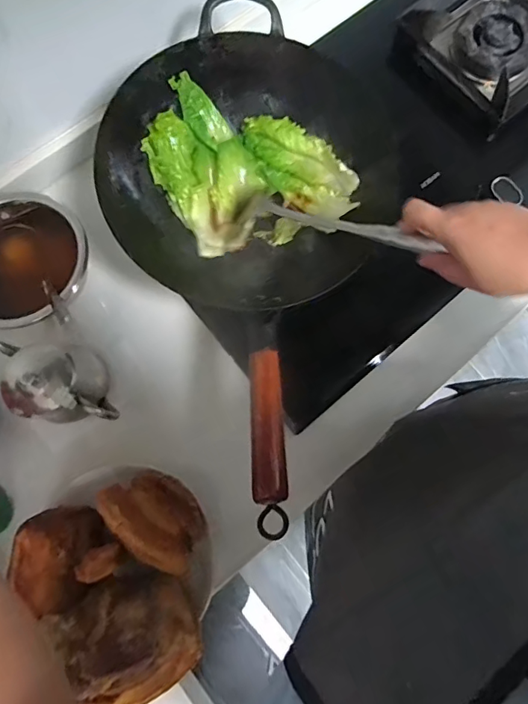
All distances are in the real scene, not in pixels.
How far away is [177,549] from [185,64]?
0.57 metres

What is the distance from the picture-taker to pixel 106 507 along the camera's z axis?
0.57 meters

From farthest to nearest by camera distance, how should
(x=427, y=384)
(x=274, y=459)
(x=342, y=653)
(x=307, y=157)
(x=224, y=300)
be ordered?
(x=427, y=384), (x=307, y=157), (x=224, y=300), (x=274, y=459), (x=342, y=653)

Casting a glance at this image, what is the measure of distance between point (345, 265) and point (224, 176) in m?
0.20

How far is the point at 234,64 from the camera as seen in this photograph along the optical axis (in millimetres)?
567

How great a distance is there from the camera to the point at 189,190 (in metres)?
0.58

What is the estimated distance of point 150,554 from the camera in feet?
1.84

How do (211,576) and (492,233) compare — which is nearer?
(492,233)

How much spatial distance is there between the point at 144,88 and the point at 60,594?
57.5cm

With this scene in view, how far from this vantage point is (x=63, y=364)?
0.57 meters

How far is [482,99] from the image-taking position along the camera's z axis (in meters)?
0.68

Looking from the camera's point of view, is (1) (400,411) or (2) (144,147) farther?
(1) (400,411)

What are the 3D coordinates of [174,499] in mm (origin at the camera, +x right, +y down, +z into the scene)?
(-101, 166, 584)

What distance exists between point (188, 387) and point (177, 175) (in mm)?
285

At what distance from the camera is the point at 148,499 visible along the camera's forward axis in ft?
1.91

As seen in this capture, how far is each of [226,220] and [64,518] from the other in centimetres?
39.2

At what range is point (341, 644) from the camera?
0.25 meters

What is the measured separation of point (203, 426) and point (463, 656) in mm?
494

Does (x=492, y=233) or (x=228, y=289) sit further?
(x=228, y=289)

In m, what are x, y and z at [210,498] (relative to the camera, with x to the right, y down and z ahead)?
(-0.067, 0.187, 0.658)

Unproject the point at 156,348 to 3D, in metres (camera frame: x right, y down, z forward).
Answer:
(-0.148, -0.008, 0.688)

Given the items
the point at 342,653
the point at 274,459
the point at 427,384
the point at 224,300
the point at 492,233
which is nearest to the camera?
the point at 342,653

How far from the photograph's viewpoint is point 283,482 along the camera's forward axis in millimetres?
457
